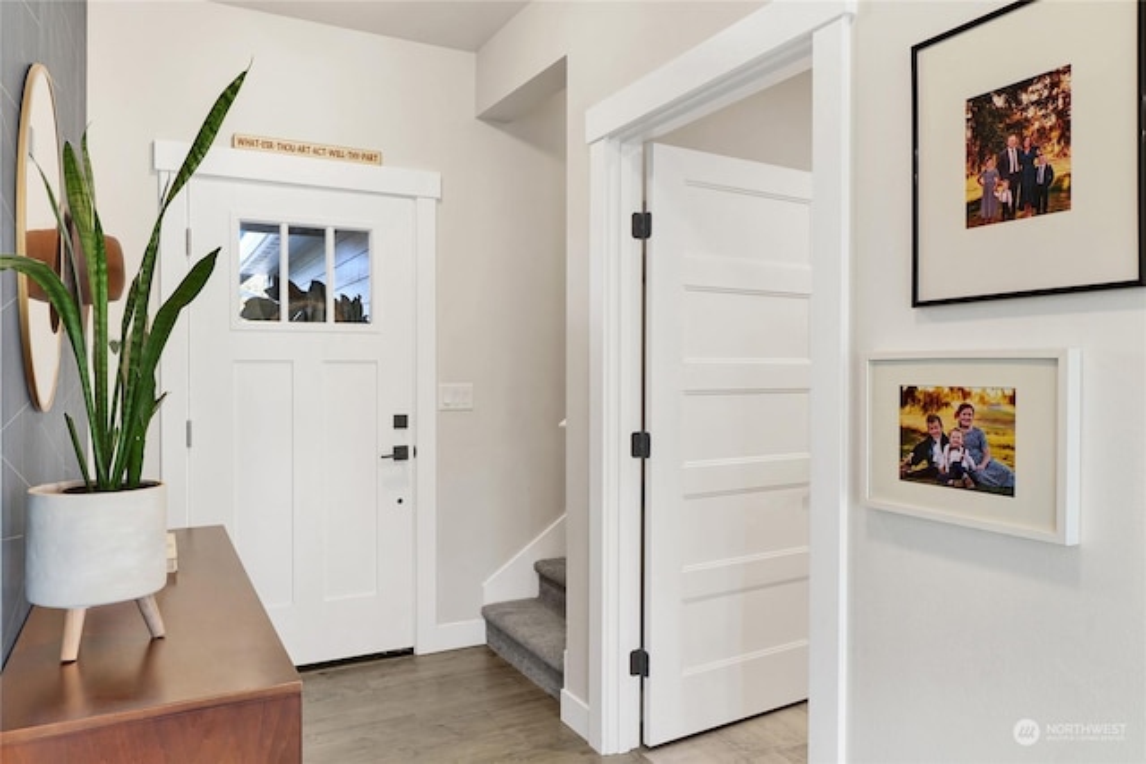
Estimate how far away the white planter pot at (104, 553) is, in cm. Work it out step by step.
Edge pixels: (25, 546), (166, 546)
Real span ≈ 20.5 cm
Span in the image = 166 - 25 = 141 px
Focal length ≈ 780 px
Distance = focal length × real span / span in the image = 780 × 20.5 / 141 = 113.4 cm
